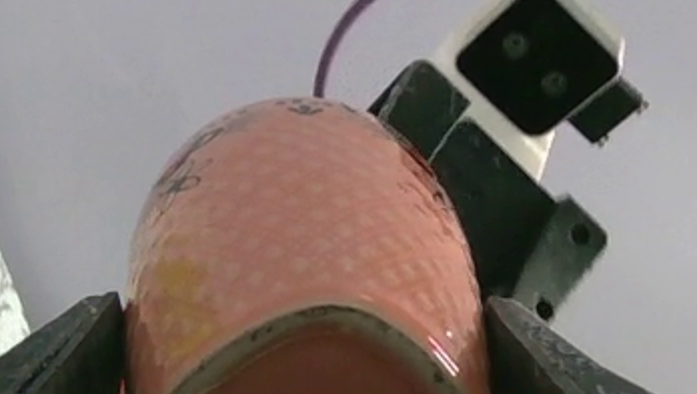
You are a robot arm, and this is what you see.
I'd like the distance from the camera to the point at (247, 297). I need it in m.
The depth is 0.115m.
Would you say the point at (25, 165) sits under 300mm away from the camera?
no
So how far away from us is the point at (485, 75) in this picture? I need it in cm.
29.4cm, roughly.
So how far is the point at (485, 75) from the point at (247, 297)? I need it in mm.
It comes to 196mm.
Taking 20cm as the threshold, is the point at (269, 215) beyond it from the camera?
no
